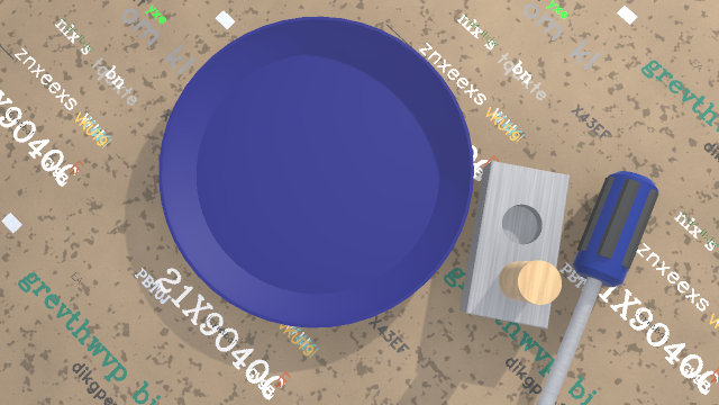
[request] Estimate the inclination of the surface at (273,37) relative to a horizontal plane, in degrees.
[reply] 38°
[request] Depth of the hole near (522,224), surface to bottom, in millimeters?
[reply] 7 mm
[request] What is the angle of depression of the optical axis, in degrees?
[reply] 83°
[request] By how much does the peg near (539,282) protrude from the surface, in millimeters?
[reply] 32 mm
